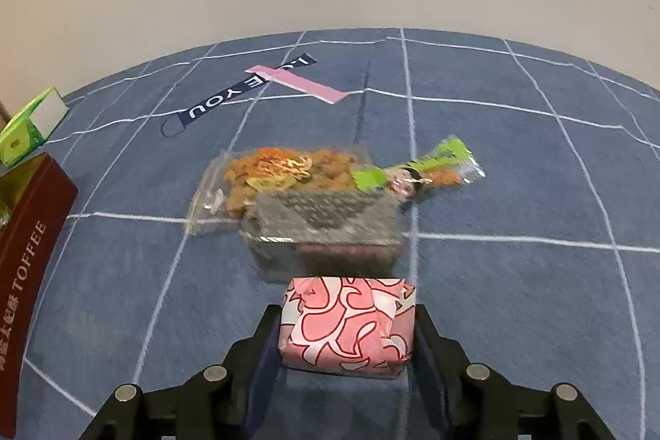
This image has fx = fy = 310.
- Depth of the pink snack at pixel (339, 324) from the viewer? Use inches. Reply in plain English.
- The pink snack at pixel (339, 324) sits 4.1 inches from the camera.
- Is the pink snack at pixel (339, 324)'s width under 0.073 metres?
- Yes.
